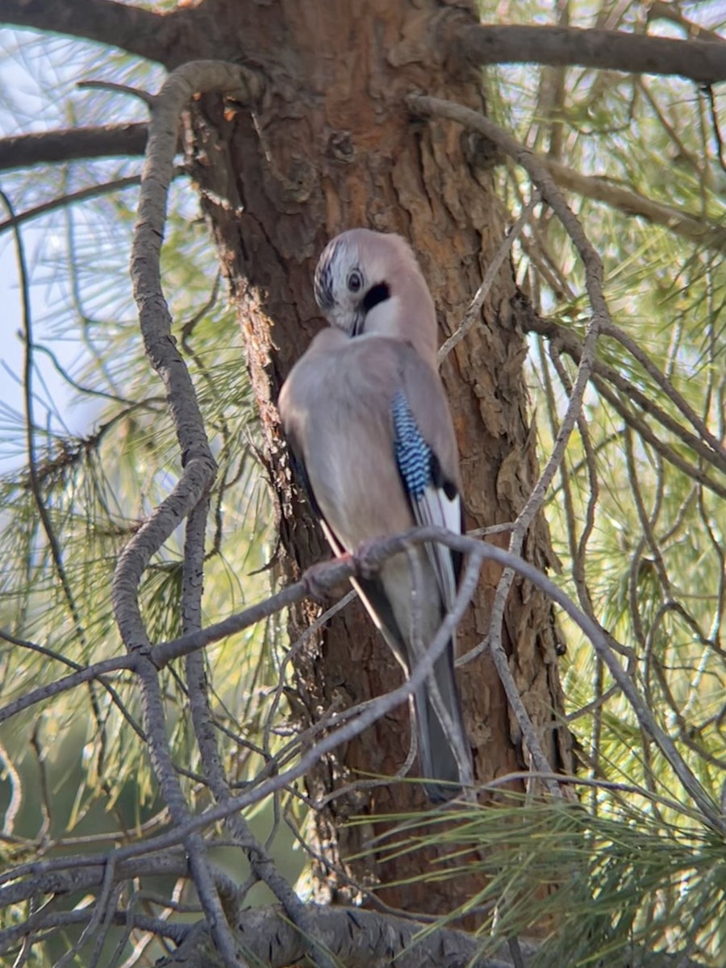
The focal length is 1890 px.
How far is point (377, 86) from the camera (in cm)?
105.0
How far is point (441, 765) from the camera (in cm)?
95.7
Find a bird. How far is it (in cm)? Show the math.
Location: (386, 465)
Edge pixels: (348, 232), (440, 802)
Span in the image = √((440 - 348)² + (802 - 232)²) = 577 px
Physical span ≈ 30.0 cm
Distance = focal length × physical span / span in the image = 1890 × 30.0 / 577 = 98.3 cm
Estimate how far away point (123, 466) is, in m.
1.290
